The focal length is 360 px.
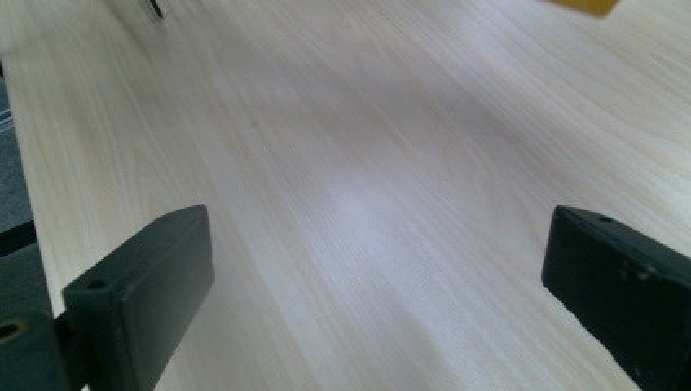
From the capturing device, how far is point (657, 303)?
65mm

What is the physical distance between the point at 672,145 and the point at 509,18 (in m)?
0.146

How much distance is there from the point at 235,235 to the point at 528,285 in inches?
6.50

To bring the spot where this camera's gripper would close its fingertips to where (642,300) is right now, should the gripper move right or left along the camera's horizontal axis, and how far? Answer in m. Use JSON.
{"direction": "right", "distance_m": 0.048}

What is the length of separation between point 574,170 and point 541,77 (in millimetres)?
78

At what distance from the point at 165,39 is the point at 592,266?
0.330m

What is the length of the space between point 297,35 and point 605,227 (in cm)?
26.7

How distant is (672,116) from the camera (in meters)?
0.230

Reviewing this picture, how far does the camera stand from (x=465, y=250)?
0.197 m

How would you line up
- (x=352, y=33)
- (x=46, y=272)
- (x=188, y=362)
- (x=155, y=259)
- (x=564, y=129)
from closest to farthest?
(x=155, y=259)
(x=188, y=362)
(x=46, y=272)
(x=564, y=129)
(x=352, y=33)

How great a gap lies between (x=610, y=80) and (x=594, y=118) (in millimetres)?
39

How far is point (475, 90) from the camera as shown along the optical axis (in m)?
0.250

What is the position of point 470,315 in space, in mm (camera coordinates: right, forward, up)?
(64, 181, -62)

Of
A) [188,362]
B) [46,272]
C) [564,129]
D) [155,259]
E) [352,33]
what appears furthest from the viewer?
[352,33]

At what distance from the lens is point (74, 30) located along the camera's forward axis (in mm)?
305

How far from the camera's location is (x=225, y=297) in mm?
193

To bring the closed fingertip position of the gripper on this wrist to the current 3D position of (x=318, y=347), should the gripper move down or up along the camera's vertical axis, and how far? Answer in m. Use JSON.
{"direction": "down", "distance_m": 0.071}

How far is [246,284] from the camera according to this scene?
195 mm

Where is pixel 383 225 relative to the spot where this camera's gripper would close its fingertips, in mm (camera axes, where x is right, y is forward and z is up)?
(14, 94, -11)

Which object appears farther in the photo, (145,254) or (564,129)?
(564,129)

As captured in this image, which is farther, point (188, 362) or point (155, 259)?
point (188, 362)

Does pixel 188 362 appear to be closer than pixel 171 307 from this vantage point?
No

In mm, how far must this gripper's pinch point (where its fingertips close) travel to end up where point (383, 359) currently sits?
97

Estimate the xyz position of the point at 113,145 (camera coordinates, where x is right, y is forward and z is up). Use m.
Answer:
(-0.161, 0.244, 0.034)

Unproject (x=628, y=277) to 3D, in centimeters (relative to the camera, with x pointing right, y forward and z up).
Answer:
(5.6, 7.0, -1.6)

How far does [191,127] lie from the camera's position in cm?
24.8

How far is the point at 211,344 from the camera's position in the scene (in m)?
0.182
